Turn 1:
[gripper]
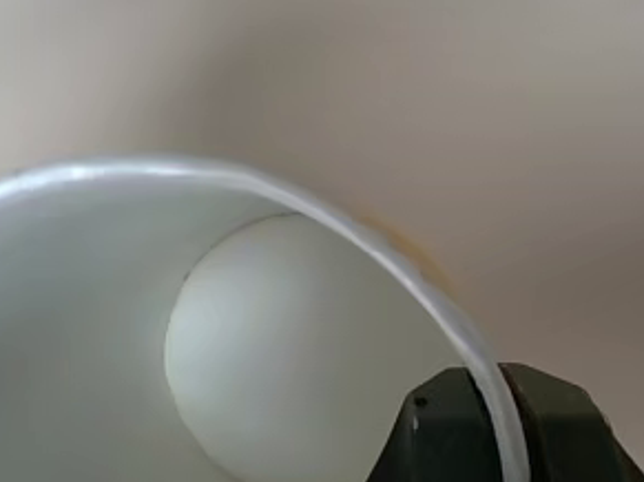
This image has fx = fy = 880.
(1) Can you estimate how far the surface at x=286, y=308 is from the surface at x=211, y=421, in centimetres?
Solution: around 2.5 cm
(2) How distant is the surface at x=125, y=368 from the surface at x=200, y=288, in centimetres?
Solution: around 1.9 cm
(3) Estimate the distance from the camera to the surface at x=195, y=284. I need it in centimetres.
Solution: around 15.3 cm
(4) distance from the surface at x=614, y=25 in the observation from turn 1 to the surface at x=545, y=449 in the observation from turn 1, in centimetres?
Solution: around 12.0 cm
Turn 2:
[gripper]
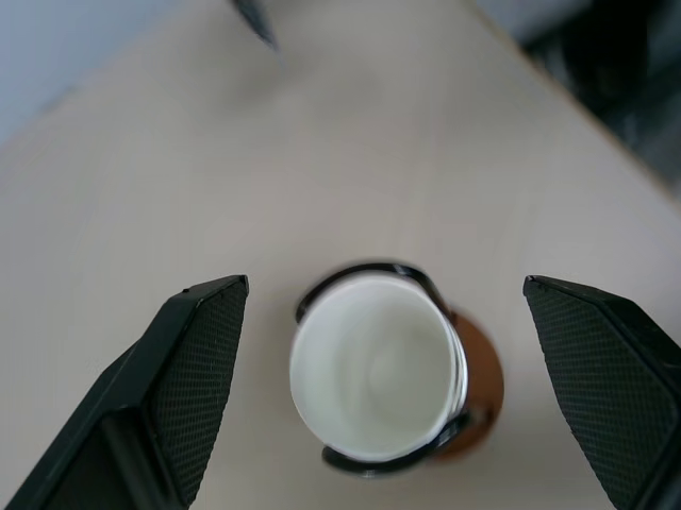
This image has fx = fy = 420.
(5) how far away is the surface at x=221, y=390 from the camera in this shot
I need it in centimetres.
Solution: around 8.5 cm
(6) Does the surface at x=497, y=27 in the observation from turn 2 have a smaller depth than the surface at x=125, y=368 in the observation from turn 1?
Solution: nope
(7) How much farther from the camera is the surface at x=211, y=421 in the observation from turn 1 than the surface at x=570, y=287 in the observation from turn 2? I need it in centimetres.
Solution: 6.4 cm
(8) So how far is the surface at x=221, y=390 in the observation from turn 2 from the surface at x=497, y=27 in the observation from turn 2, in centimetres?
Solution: around 38.5 cm
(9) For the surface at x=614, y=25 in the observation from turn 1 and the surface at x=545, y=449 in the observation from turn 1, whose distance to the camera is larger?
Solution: the surface at x=614, y=25 in the observation from turn 1
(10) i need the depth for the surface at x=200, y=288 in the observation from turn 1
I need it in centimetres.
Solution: around 15.3 cm
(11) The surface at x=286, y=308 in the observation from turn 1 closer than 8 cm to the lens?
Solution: nope
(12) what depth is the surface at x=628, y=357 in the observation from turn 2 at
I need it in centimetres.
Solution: around 6.7 cm
